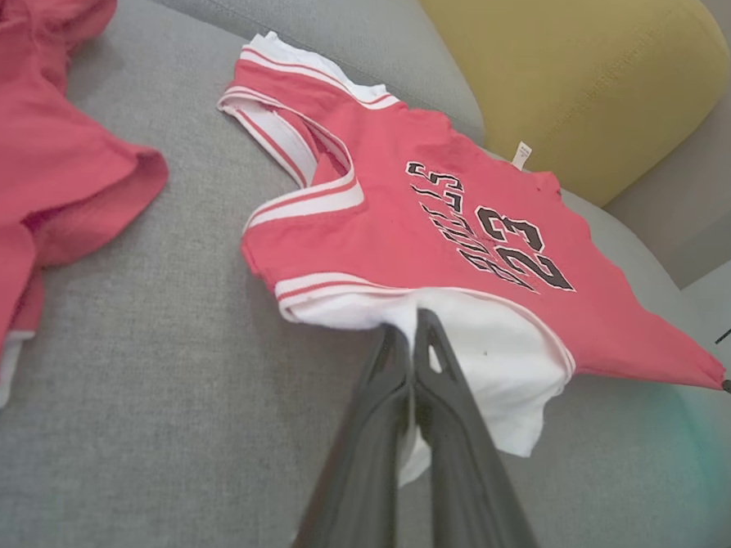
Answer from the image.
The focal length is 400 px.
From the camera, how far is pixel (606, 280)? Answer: 39.2 centimeters
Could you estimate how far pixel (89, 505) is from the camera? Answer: 13.7 centimeters
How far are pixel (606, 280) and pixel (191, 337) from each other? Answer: 38.9 centimeters
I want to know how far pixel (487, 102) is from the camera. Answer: 79.4 centimeters
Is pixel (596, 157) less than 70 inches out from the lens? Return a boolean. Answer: True
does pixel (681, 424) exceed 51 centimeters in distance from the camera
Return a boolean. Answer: False
